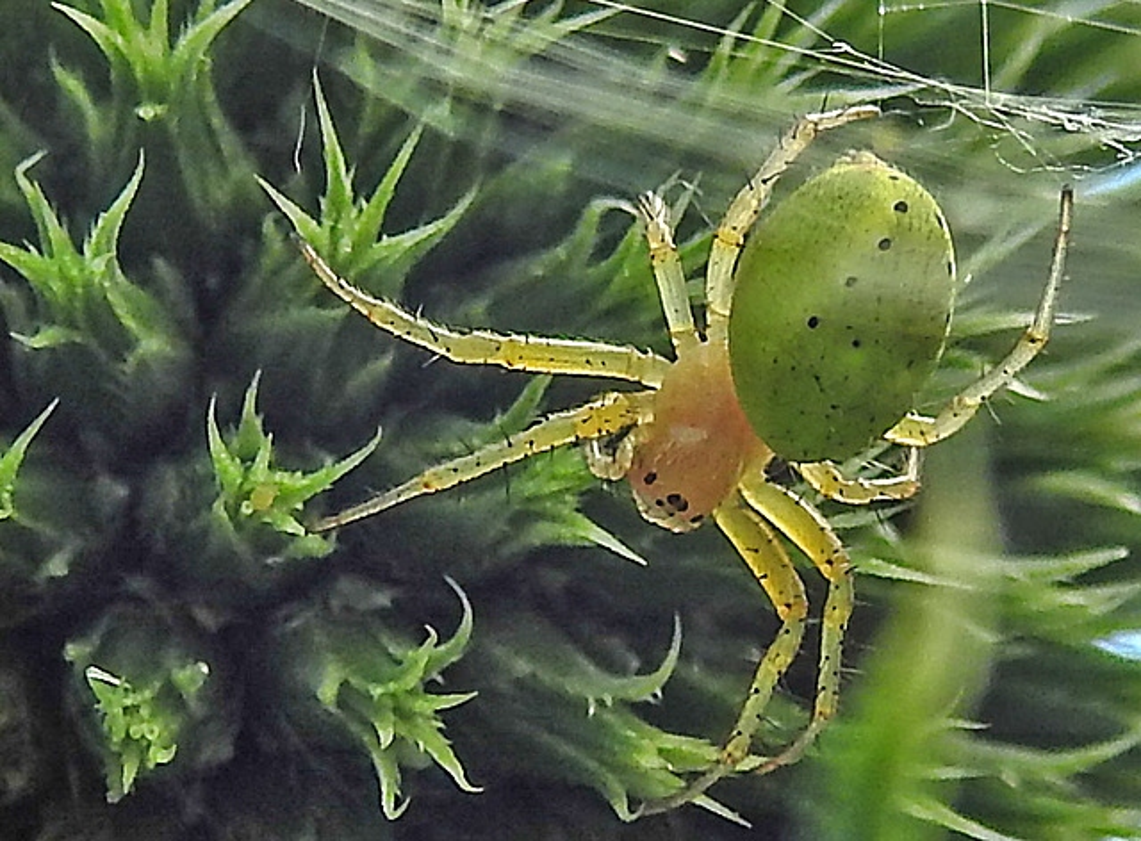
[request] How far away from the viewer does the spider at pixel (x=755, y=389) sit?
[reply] Around 0.038 meters
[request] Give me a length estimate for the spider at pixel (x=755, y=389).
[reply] Around 0.014 meters
